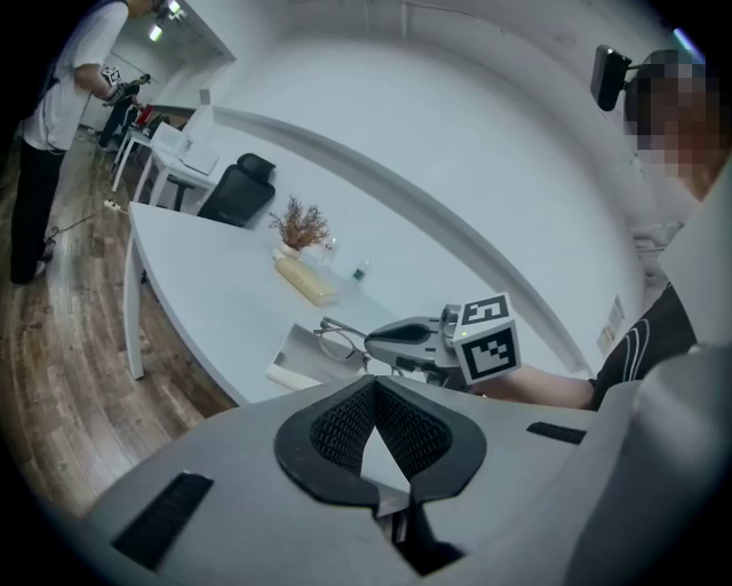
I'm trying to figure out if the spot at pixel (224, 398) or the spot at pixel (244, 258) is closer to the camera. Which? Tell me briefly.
Looks like the spot at pixel (224, 398).
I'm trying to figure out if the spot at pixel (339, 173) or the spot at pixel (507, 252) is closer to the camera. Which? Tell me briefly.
Looks like the spot at pixel (507, 252).
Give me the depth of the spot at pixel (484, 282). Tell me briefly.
Somewhere near 105.8 cm.
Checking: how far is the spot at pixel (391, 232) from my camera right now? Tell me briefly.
Around 109.1 cm.
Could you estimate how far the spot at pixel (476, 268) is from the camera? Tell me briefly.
I'd say 105.5 cm.
